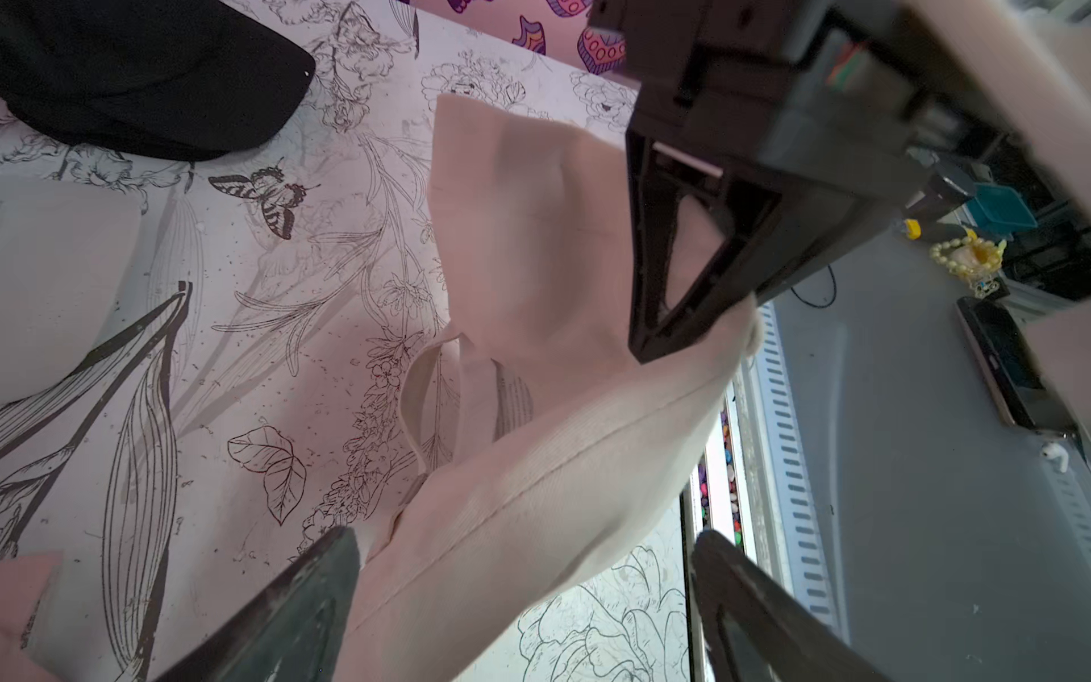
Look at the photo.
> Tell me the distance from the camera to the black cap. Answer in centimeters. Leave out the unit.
32.2
